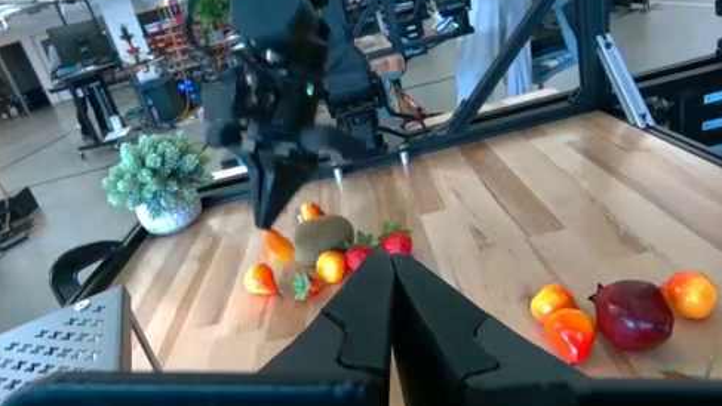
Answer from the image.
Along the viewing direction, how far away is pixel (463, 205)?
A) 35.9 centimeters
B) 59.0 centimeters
B) 59.0 centimeters
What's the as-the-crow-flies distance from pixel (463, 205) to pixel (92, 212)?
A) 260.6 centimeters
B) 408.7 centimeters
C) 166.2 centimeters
B) 408.7 centimeters
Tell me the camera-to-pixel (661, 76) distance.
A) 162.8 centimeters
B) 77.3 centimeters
B) 77.3 centimeters
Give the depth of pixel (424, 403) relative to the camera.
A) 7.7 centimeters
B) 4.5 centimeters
A) 7.7 centimeters
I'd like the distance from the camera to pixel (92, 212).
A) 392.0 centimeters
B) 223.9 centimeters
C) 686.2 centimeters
A) 392.0 centimeters
